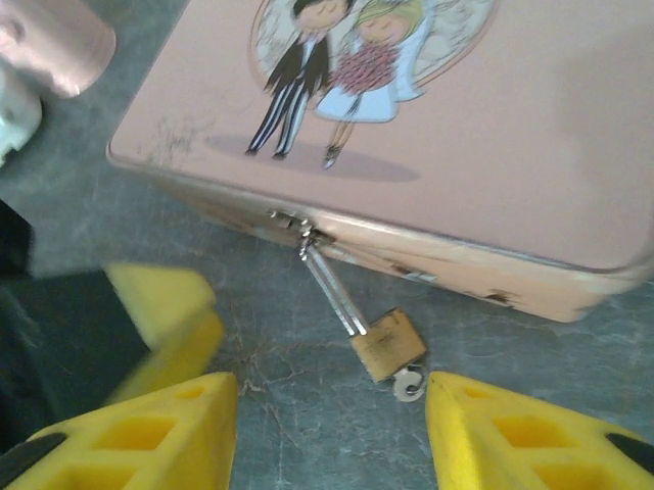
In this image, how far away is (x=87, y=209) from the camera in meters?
0.34

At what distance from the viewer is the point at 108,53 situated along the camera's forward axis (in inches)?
15.84

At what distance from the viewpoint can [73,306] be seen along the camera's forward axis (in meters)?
0.14

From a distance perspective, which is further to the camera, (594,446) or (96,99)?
(96,99)

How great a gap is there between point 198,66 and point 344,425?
0.661ft

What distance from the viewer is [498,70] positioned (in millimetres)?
145

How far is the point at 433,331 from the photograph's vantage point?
0.20 meters

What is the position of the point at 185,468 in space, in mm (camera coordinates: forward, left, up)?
(64, 24, -37)

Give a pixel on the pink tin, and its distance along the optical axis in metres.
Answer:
(491, 153), 0.136 metres

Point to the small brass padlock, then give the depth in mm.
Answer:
[389,344], 193 mm

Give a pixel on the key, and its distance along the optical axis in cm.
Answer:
[409,385], 19.8 cm

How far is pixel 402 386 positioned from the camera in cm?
19.9

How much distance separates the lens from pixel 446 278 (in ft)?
0.58

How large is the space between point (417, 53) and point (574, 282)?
0.10 metres

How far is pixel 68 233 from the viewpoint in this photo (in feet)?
1.10

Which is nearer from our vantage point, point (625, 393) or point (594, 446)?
point (594, 446)

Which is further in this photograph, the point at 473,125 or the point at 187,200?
the point at 187,200

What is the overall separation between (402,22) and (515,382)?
0.552ft

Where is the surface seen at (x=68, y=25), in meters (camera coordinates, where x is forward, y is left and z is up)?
(0.366, 0.242, 0.201)
